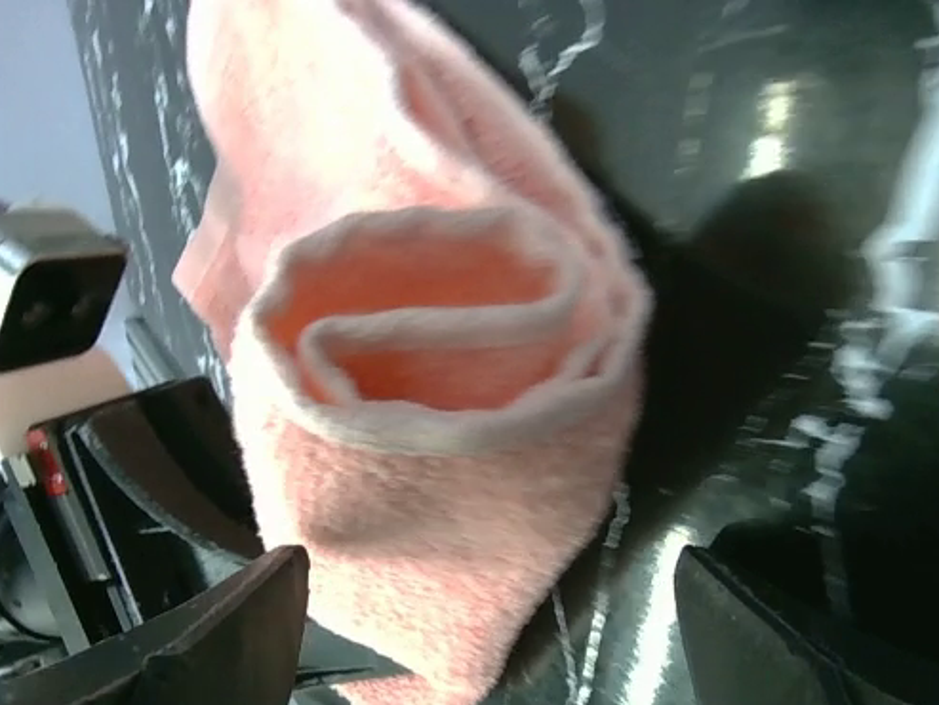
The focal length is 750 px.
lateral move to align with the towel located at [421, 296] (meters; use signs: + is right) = -0.012
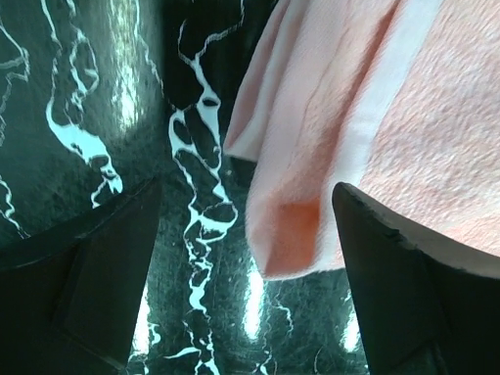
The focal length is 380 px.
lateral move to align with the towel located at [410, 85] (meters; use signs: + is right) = +0.068
